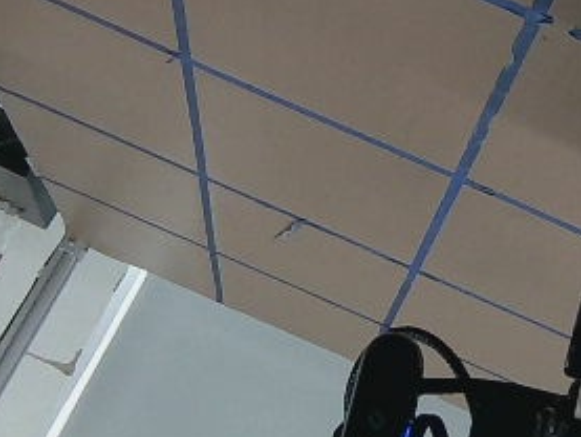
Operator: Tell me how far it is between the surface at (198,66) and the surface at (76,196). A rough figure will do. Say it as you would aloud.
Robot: fifty-three centimetres
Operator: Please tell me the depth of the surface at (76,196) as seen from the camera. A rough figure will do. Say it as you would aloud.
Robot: one hundred twenty-nine centimetres
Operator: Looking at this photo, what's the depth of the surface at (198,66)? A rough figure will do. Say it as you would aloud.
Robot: eighty-one centimetres
